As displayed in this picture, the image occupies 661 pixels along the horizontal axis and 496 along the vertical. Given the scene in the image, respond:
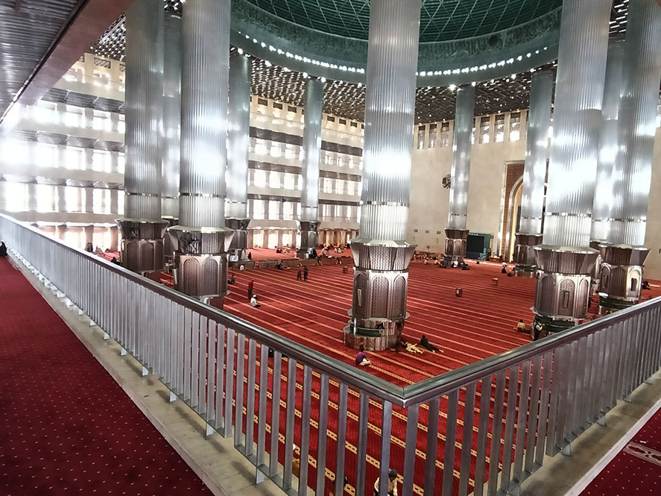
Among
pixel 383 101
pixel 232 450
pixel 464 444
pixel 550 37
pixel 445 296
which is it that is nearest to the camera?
pixel 464 444

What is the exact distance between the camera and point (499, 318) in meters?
7.85

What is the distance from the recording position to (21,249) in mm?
8568

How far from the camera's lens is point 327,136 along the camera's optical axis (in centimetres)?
2599

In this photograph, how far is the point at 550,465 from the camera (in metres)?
1.97

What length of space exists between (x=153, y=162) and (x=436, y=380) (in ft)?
32.0

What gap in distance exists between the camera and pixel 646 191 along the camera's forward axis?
27.5 ft

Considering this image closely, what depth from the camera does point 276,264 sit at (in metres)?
15.1

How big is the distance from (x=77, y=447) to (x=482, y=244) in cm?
2063

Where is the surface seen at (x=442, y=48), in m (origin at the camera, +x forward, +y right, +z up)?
(16.35, 4.57, 8.06)

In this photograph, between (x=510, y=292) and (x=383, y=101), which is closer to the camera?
(x=383, y=101)

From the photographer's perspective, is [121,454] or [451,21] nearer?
[121,454]

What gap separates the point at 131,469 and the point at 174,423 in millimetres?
363

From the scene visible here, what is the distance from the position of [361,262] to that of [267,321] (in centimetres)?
206

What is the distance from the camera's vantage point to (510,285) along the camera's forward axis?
12.3 m

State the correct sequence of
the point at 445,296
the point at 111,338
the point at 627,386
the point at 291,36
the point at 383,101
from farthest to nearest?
the point at 291,36 → the point at 445,296 → the point at 383,101 → the point at 111,338 → the point at 627,386

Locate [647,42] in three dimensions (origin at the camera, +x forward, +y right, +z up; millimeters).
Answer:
(8045, 6676, 4321)

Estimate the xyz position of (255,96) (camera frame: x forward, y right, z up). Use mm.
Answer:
(22968, -3925, 8202)

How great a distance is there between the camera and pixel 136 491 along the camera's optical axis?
1949 mm

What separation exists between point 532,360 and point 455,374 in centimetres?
64

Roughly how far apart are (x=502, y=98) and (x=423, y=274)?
32.1 feet

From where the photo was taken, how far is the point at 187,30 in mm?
7329
